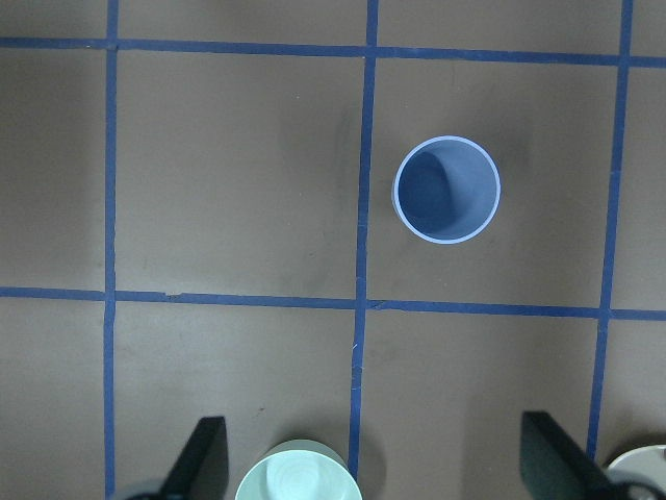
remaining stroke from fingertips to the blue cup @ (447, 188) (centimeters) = 30.2
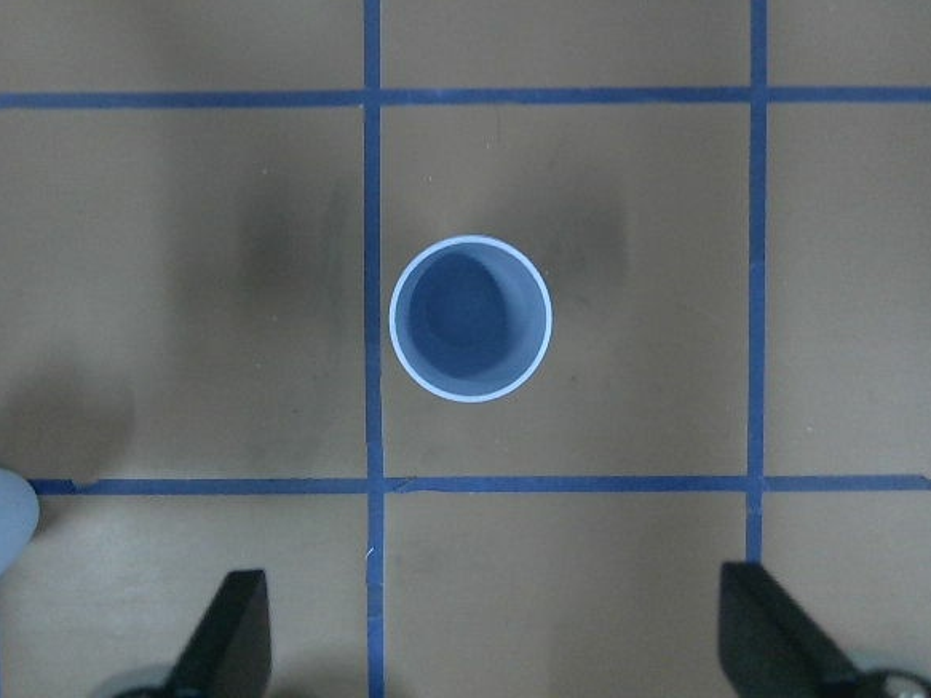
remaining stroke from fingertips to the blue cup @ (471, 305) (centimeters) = 29.9
